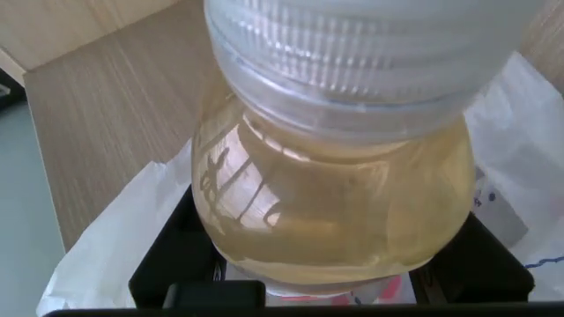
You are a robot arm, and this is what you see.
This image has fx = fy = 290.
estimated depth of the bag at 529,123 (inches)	6.6
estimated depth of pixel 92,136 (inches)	12.7
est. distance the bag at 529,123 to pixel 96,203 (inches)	13.6
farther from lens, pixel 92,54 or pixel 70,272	pixel 92,54
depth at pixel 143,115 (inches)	13.1
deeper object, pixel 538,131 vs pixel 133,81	pixel 133,81
